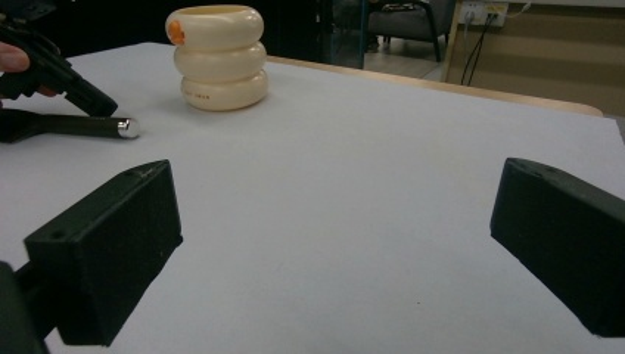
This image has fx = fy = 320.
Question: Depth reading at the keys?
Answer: not in the image

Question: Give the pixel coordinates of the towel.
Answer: not visible

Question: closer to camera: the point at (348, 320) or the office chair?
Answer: the point at (348, 320)

